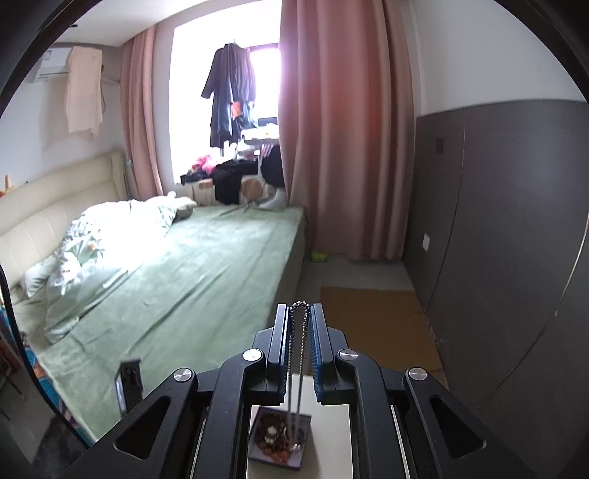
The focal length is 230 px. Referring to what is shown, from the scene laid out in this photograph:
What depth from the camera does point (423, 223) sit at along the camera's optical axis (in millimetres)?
1316

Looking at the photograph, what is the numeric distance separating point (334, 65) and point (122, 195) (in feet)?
7.185

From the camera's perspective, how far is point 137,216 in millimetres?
1150

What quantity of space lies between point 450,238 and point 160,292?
52.59 inches

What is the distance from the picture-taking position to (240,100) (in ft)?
5.674

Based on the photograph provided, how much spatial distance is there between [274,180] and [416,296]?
1.294m

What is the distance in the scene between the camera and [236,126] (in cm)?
183.8

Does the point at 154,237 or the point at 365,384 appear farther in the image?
the point at 154,237

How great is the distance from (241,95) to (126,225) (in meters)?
1.545

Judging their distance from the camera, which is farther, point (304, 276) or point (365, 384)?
point (304, 276)

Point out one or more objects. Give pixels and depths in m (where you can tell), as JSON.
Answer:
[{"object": "box", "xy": [278, 440], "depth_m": 0.308}, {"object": "dark grey wardrobe wall", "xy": [497, 258]}, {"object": "brown floor mat", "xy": [376, 317], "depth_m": 1.225}]

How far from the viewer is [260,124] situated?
2115 mm

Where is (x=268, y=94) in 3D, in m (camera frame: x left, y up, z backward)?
(0.303, 1.673, -1.958)

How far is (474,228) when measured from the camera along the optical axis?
742 millimetres

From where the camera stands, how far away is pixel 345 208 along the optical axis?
1.583m

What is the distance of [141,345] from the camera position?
0.517 m

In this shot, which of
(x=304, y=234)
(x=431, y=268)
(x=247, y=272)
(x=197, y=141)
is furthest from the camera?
(x=197, y=141)

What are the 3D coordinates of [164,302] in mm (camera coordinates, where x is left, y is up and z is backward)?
(478, -175, -702)
